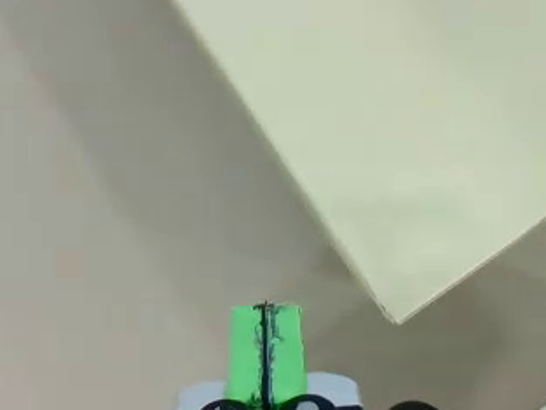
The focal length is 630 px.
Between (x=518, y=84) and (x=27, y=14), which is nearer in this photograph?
(x=518, y=84)

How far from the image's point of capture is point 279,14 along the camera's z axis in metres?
0.306

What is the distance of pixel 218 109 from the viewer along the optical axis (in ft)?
1.398

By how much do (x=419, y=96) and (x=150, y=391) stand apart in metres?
0.280

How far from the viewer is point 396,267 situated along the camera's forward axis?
311mm

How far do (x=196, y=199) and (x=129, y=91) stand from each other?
8.8cm

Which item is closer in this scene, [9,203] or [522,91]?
[522,91]

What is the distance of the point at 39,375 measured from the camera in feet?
1.430

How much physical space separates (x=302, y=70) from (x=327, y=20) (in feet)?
0.095

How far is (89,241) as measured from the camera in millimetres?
431

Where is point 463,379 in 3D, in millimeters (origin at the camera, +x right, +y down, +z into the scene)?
(138, 128, 435)

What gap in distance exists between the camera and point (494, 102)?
307 millimetres

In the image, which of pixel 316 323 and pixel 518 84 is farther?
pixel 316 323

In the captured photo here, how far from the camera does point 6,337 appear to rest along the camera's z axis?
435 mm

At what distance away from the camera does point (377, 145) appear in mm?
308

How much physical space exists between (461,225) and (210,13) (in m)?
0.166

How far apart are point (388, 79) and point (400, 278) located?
0.327 feet

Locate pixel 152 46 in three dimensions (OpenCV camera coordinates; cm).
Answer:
(-8.4, -11.0, 42.4)

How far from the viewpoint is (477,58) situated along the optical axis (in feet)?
1.005

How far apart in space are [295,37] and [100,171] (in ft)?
0.622

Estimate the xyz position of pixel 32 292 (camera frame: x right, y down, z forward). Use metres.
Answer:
(-0.174, 0.064, 0.433)
